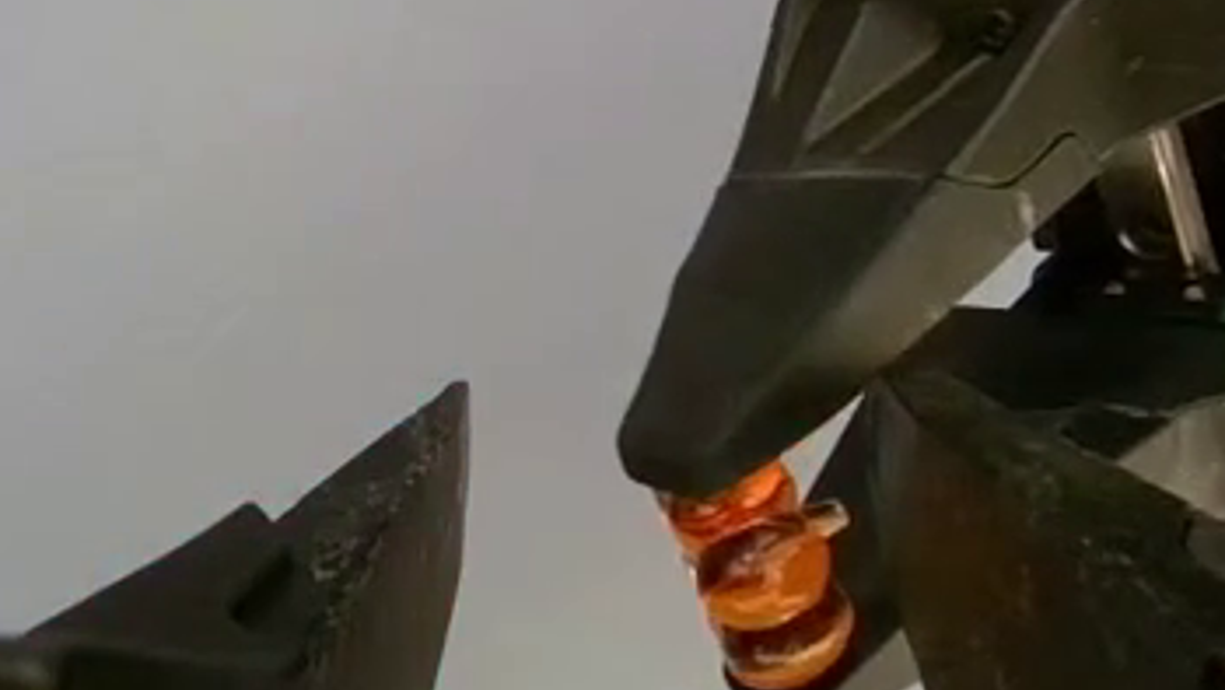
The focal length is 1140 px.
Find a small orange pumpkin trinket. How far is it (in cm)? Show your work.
Pixel: (761, 590)
Endpoints: (742, 482), (820, 681)
Apparent size = √((820 − 742)² + (681 − 482)²) = 214 px
Real size ≈ 2.0 cm
Depth = focal length × real size ÷ apparent size = 1140 × 2.0 ÷ 214 = 10.7 cm
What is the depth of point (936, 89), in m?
0.123
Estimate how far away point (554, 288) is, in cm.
33.5
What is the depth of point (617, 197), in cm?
35.2
